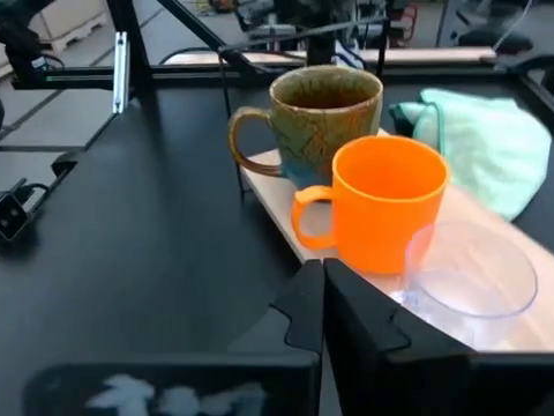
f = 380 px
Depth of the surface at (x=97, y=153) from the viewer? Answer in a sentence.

The range from the camera to the surface at (x=97, y=153) is 0.569 metres.

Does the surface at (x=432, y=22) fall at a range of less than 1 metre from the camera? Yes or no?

No.

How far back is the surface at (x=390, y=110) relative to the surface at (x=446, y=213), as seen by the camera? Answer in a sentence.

The surface at (x=390, y=110) is more remote from the camera than the surface at (x=446, y=213) by 0.248 metres.

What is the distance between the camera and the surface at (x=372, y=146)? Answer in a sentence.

In this image, the depth of the surface at (x=372, y=146) is roughly 0.309 metres.

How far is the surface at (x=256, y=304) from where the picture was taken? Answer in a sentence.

The surface at (x=256, y=304) has a depth from the camera of 0.347 metres.

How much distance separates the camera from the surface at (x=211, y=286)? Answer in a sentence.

The surface at (x=211, y=286) sits 0.367 metres from the camera.

